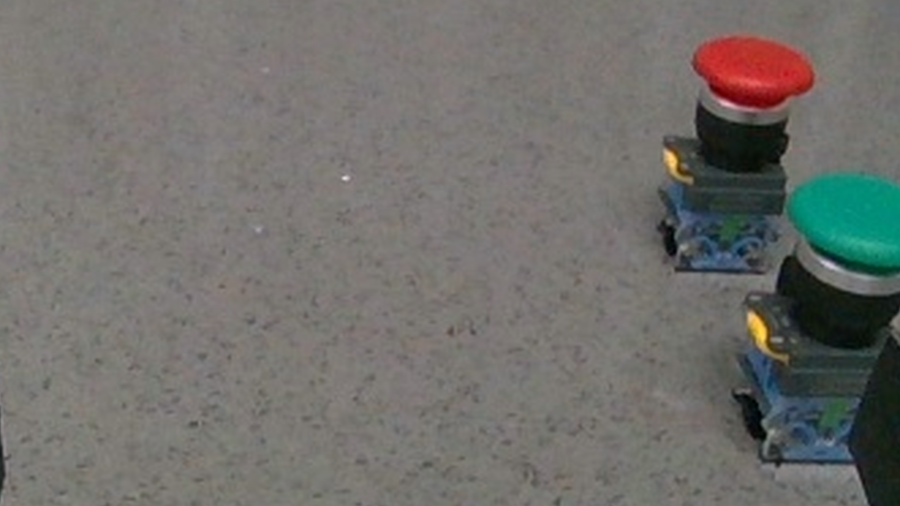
Query: Would panning the wrist camera slightly left bring the red-capped button at (751, 72) nearer the image centre?
Result: no
Query: In pixel coordinates with the origin at the top-left and y increasing downward, which has the smaller y value: the red-capped button at (751, 72) or the green-capped button at (866, 221)?
Result: the red-capped button
Query: Compared with panning left, does panning the camera right carry less or more chance of the red-capped button at (751, 72) blocking the middle of the view?
Result: more
